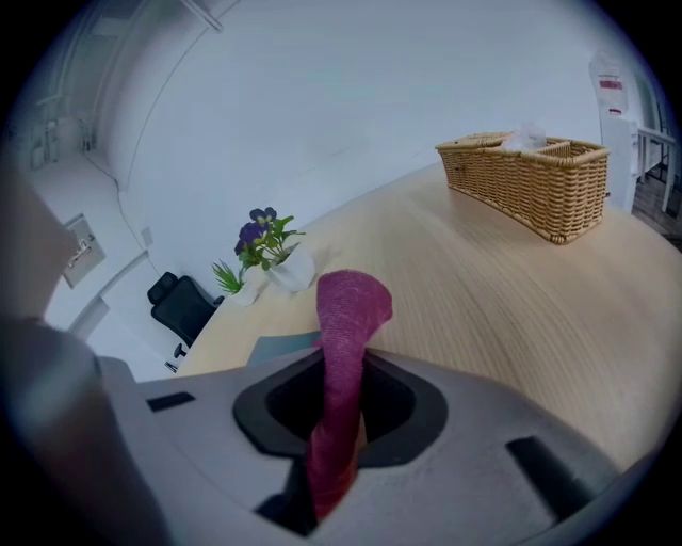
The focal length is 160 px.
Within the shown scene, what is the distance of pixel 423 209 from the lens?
30.4 cm

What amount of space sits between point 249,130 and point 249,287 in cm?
79.7

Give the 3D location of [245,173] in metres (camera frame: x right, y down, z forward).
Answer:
(-0.524, -0.514, 0.719)

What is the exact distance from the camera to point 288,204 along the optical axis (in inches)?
31.74

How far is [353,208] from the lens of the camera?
0.58 meters

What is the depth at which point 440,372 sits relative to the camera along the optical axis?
5.9 cm

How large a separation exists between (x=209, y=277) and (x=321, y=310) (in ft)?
5.57

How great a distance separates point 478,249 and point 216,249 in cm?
144.8

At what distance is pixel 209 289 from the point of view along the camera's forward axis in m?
1.37

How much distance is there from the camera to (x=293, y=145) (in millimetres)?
631

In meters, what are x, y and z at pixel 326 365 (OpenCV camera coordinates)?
(-0.009, 0.057, 0.085)

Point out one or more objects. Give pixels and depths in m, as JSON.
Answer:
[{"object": "cloth", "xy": [345, 315], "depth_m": 0.099}]

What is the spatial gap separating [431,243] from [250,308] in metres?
0.40

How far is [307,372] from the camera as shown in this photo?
0.07m

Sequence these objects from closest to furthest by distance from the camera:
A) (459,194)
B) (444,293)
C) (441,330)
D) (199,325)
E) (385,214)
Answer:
(441,330) → (444,293) → (459,194) → (385,214) → (199,325)

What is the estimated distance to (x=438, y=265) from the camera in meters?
0.18

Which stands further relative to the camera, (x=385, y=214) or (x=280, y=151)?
(x=280, y=151)

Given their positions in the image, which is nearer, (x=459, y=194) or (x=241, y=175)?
(x=459, y=194)
